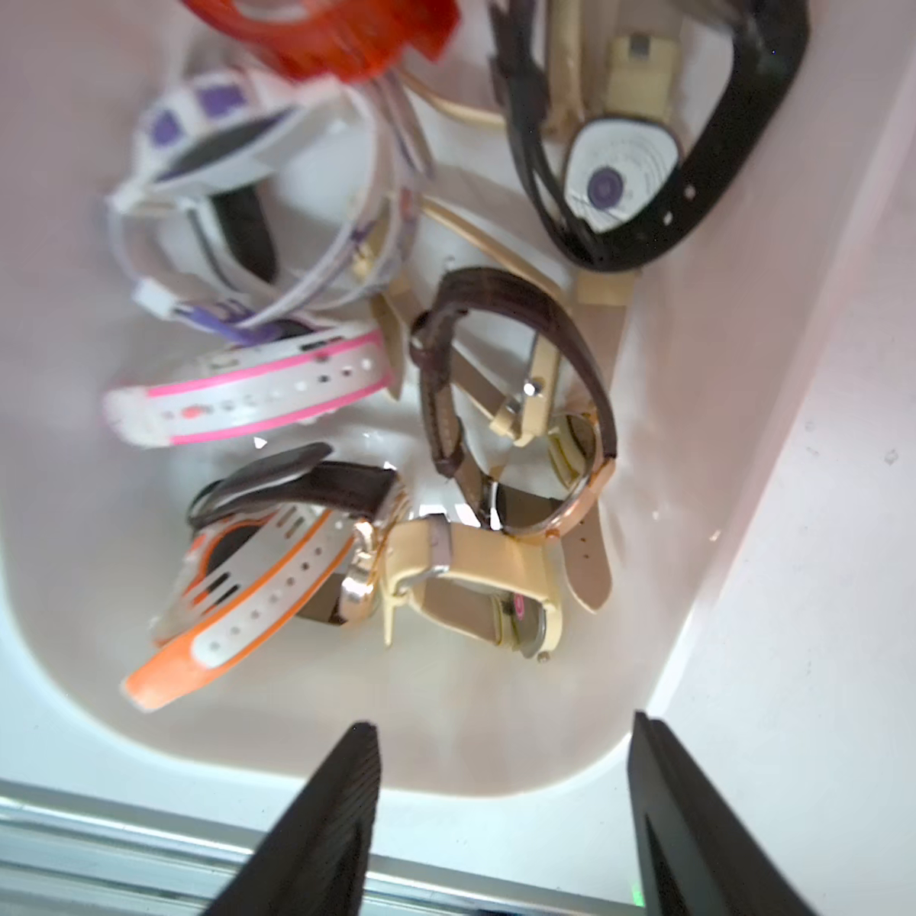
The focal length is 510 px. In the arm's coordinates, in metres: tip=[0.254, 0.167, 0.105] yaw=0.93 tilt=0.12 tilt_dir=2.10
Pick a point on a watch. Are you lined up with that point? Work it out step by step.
Watch: pixel (248, 389)
Going straight down, the gripper lands at: (509, 592)
Gap right in the image ≈ -0.059 m
Gap up in the image ≈ 0.053 m
Image right, in the arm's axes = (cos(yaw), sin(yaw)) = (cos(0.93), sin(0.93)) = (0.598, 0.802)
Image up, in the arm's axes = (-sin(yaw), cos(yaw)) = (-0.802, 0.598)
Move = gap right × image right + gap up × image up = -0.059 × (0.598, 0.802) + 0.053 × (-0.802, 0.598) = (-0.078, -0.016) m
Target = tip + move = (0.254, 0.167) + (-0.078, -0.016) = (0.176, 0.151) m
Length of the move = √((-0.078)² + (-0.016)²) = 0.080 m
Lined up (within 0.02 m)? 0.080 ≥ 0.02, so no
